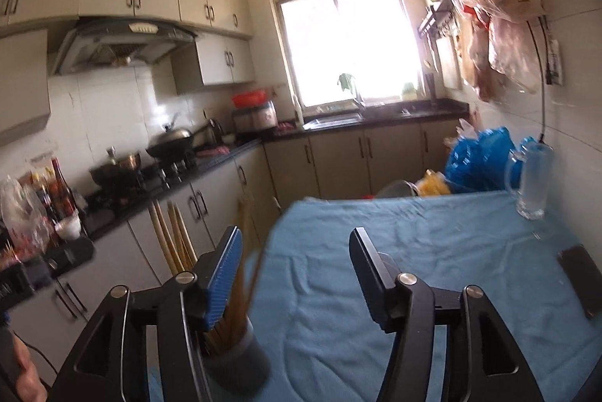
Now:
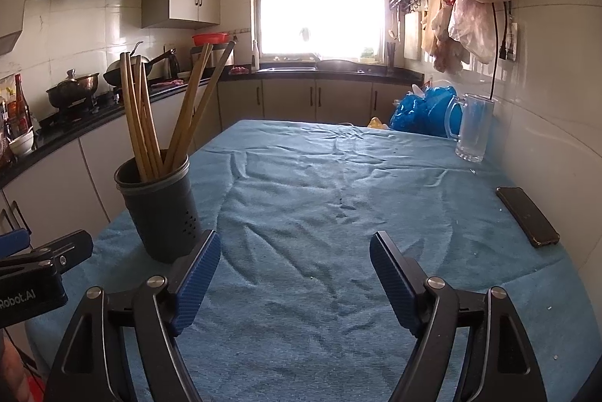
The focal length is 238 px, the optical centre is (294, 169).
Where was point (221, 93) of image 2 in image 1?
[269, 156]
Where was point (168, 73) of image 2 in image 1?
[212, 138]
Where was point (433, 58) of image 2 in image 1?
[476, 89]
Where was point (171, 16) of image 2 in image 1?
[205, 82]
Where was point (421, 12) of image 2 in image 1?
[452, 37]
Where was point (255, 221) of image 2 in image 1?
[322, 350]
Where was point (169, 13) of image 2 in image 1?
[202, 78]
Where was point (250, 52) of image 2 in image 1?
[292, 107]
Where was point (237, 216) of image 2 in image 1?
[304, 346]
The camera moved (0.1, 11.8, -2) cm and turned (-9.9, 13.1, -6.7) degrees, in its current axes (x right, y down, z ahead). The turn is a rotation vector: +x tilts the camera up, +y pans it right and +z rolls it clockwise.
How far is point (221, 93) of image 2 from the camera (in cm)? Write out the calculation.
In image 1: (269, 156)
Lens distortion: too large to triangulate
Depth by eye ~ 161.8 cm
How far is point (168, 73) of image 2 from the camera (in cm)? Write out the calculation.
In image 1: (212, 138)
Lens distortion: too large to triangulate
Depth by eye ~ 158.2 cm
